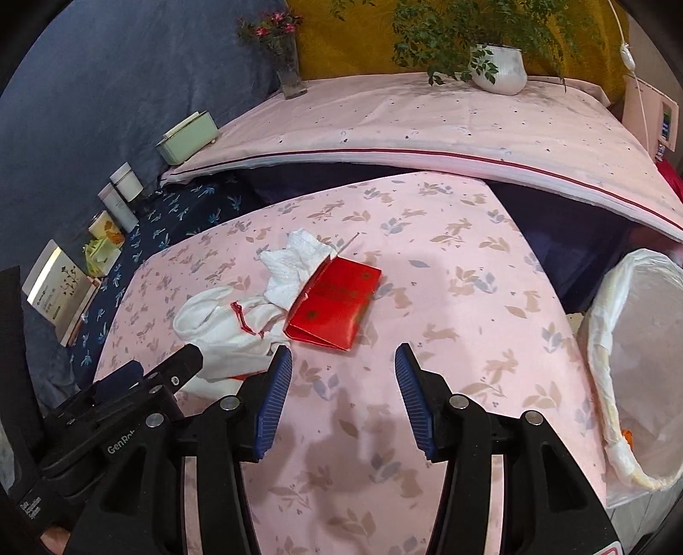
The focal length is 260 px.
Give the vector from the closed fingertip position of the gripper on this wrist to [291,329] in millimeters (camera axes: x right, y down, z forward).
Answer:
(-44, -1, 83)

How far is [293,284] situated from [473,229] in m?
0.195

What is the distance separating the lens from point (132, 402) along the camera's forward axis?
78 mm

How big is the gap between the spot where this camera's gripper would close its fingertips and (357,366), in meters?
0.081

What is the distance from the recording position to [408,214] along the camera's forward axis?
0.971 ft

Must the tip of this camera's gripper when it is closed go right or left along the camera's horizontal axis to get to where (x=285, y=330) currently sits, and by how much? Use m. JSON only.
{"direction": "left", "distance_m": 0.048}

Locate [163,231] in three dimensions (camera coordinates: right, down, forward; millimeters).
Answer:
(-458, -141, 552)

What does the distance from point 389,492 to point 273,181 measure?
75.0 centimetres

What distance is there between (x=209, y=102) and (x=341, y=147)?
0.788m

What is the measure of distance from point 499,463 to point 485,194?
0.978 ft

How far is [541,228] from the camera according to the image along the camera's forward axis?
45.4cm

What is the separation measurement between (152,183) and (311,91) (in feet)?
2.250

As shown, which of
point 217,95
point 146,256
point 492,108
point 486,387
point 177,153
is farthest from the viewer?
point 217,95

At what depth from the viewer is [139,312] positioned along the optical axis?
34.9cm

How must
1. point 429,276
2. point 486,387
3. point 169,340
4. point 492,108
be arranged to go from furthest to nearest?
point 492,108, point 169,340, point 429,276, point 486,387

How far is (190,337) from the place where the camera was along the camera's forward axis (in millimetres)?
195

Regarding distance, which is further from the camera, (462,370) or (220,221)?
(220,221)

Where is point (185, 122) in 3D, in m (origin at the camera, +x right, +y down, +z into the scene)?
(-0.485, -0.505, 0.589)

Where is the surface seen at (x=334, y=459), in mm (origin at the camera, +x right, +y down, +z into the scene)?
(-6, 126, 164)

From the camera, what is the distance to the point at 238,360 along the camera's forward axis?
193 mm

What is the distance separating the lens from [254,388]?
0.087 meters

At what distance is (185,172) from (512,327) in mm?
837

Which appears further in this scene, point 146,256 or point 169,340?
point 146,256

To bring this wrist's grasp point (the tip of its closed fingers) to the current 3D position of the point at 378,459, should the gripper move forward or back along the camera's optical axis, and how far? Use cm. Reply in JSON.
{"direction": "forward", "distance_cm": 2.8}

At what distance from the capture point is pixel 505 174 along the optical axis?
277 mm

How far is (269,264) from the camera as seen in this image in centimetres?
25.1

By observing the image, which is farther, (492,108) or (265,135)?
(265,135)
